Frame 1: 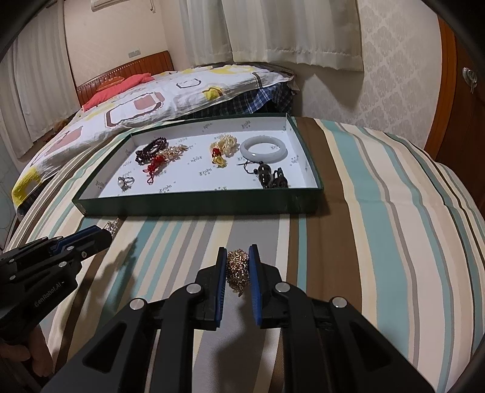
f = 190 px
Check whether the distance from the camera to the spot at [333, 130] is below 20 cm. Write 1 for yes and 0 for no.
0

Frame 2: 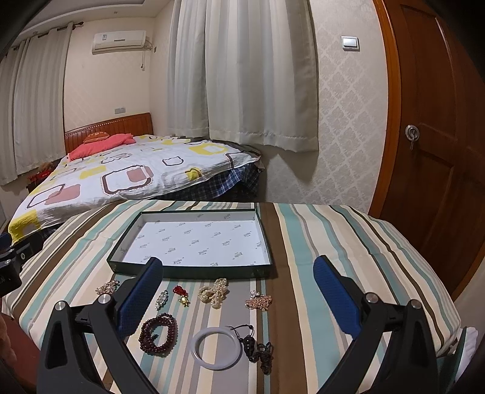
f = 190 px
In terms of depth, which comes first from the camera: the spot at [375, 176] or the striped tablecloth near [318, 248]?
Of the spot at [375, 176] and the striped tablecloth near [318, 248], the one in front from the camera's view is the striped tablecloth near [318, 248].

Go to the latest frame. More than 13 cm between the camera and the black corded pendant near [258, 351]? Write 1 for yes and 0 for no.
1

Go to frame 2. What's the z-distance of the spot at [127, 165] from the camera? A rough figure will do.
The spot at [127, 165] lies at roughly 90 cm from the camera.

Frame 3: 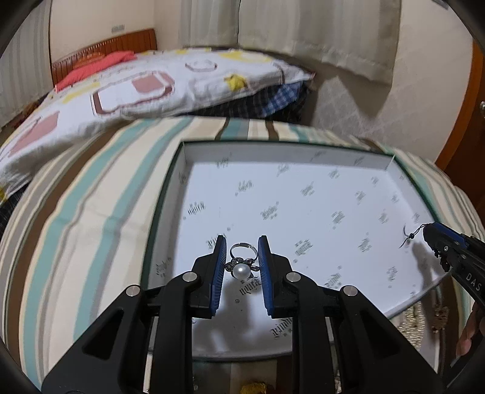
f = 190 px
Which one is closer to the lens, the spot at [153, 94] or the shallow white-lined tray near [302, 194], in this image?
Between the shallow white-lined tray near [302, 194] and the spot at [153, 94], the nearer to the camera turns out to be the shallow white-lined tray near [302, 194].

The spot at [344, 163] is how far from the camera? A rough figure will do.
The distance from the camera to the spot at [344, 163] is 24 cm.

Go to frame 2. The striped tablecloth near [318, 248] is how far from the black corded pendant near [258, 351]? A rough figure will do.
A string stretched from the black corded pendant near [258, 351] to the striped tablecloth near [318, 248] would measure 28 cm.

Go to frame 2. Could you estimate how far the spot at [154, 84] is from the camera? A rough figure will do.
The spot at [154, 84] is at a depth of 204 cm.

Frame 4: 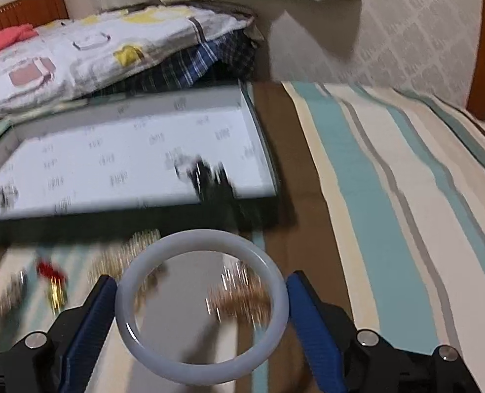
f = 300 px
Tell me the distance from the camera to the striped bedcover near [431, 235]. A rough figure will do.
From the viewpoint of this photo, the striped bedcover near [431, 235] is 20 cm away.

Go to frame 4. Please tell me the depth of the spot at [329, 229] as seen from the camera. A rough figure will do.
The z-distance from the camera to the spot at [329, 229] is 21 cm.

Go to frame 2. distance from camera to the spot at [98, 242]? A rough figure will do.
The distance from the camera to the spot at [98, 242] is 39 cm.

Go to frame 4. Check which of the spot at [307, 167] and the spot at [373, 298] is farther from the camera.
Measured from the camera, the farther of the spot at [307, 167] and the spot at [373, 298] is the spot at [307, 167].

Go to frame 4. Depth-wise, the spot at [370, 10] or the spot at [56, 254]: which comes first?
From the camera's viewpoint, the closer of the spot at [370, 10] and the spot at [56, 254] is the spot at [56, 254].

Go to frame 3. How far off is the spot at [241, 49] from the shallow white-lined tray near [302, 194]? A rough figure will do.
The straight-line distance between the shallow white-lined tray near [302, 194] and the spot at [241, 49] is 109 cm.

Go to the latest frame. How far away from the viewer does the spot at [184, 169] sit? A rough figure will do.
The camera sees the spot at [184, 169] at a depth of 27 cm.

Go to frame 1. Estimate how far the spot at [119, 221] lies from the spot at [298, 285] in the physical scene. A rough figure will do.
The distance of the spot at [298, 285] from the spot at [119, 221] is about 21 cm.

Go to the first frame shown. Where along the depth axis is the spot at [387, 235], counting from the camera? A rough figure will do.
The photo places the spot at [387, 235] at a depth of 15 cm.

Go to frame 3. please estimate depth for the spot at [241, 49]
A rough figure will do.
The estimated depth of the spot at [241, 49] from the camera is 86 cm.

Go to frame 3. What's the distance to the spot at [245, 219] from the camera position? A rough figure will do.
Looking through the camera, the spot at [245, 219] is about 18 cm away.

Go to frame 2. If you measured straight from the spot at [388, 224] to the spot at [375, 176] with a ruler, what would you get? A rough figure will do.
The spot at [388, 224] and the spot at [375, 176] sit about 31 cm from each other.

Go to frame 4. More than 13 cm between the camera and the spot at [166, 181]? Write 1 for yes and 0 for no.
1

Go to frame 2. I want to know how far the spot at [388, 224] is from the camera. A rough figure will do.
The distance between the lens and the spot at [388, 224] is 47 cm.

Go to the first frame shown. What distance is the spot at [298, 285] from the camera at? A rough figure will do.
The spot at [298, 285] has a depth from the camera of 13 cm.

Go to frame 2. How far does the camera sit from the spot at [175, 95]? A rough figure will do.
From the lens, the spot at [175, 95] is about 142 cm away.

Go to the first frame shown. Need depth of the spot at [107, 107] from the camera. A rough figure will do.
Seen from the camera, the spot at [107, 107] lies at a depth of 69 cm.

